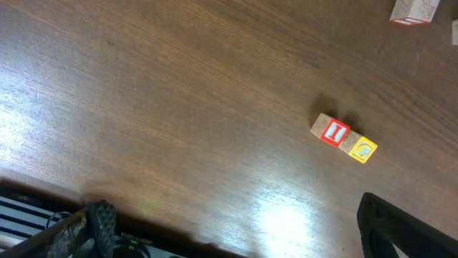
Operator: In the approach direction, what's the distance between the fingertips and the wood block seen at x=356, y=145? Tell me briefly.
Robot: 187 mm.
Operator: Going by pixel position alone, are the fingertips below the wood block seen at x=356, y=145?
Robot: Yes.
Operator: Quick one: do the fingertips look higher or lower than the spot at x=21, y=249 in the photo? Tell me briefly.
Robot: In the photo, the fingertips appear higher than the spot at x=21, y=249.
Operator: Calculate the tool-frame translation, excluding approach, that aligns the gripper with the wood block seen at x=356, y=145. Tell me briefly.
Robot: Shift 164 mm right and 77 mm down.
